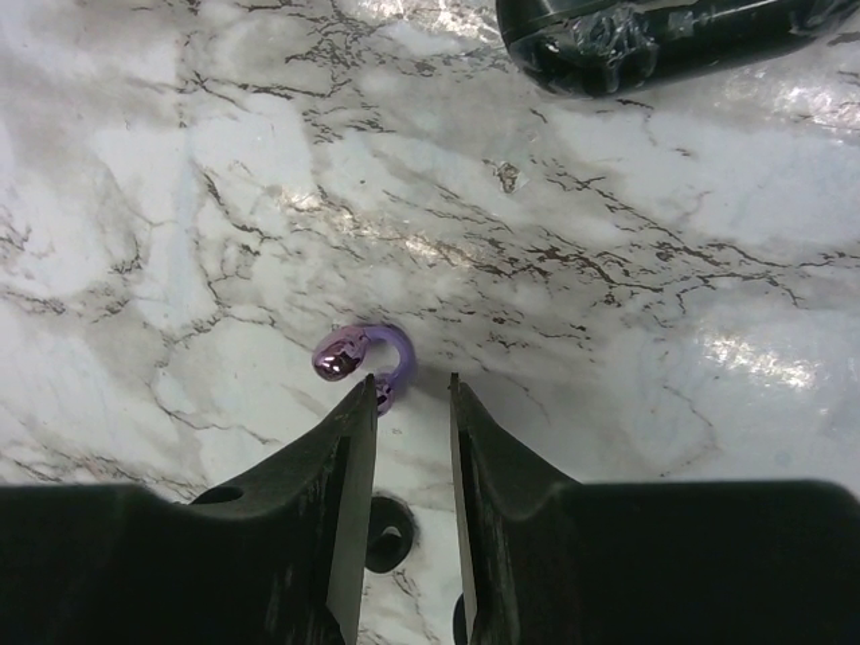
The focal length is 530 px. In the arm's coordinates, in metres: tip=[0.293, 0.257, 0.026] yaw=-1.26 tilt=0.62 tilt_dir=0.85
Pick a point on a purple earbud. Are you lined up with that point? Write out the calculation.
Purple earbud: at (341, 350)
Going straight down, the gripper lands at: (427, 377)
Offset right in the picture ≈ -0.020 m
Offset up in the picture ≈ 0.012 m
Picture right, in the arm's axes = (cos(yaw), sin(yaw)) = (cos(-1.26), sin(-1.26)) = (0.306, -0.952)
Picture up, in the arm's axes = (-sin(yaw), cos(yaw)) = (0.952, 0.306)
Move = offset right × picture right + offset up × picture up = -0.020 × (0.306, -0.952) + 0.012 × (0.952, 0.306) = (0.005, 0.023) m
New position = tip + move = (0.293, 0.257) + (0.005, 0.023) = (0.298, 0.280) m
Length of the move = √(0.005² + 0.023²) = 0.024 m
Lined up (within 0.02 m)? 0.024 ≥ 0.02, so no
